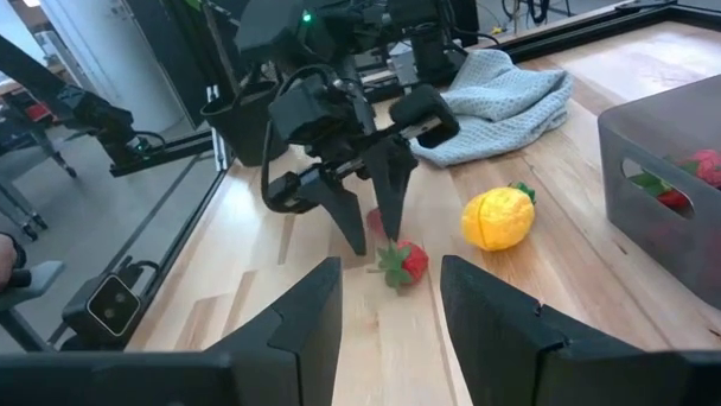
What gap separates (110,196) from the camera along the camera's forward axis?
3.16 metres

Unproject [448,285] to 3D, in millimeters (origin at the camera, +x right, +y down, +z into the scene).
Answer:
(22, 21, 99)

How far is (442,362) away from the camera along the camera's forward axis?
0.24 metres

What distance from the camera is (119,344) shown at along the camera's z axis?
0.33 meters

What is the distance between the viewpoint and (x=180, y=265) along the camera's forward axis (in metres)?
0.42

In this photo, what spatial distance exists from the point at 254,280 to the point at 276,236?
0.210ft

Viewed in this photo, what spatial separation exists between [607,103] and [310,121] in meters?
0.36

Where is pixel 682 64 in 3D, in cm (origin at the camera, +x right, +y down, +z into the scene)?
(39.6, -17.0, 47.7)

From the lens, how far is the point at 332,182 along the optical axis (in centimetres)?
34.3

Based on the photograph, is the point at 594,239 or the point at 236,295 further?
the point at 236,295

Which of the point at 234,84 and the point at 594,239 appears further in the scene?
the point at 234,84

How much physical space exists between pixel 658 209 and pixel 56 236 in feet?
11.58

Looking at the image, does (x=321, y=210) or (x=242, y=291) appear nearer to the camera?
(x=242, y=291)

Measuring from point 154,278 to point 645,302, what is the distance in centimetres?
43.1

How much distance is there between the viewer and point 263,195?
14.19 inches

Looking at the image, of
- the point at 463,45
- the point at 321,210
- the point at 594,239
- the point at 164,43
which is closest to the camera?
the point at 594,239

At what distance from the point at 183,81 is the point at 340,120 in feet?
11.31

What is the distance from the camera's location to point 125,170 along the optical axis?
0.74 m

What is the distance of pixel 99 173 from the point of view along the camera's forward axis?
12.174ft

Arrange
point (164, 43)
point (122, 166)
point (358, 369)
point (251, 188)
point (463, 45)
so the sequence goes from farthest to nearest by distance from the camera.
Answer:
point (164, 43) > point (463, 45) > point (122, 166) > point (251, 188) > point (358, 369)

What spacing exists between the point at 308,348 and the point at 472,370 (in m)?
0.04

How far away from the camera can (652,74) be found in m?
0.48

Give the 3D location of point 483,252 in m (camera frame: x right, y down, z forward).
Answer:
(0.099, 0.040, 0.313)
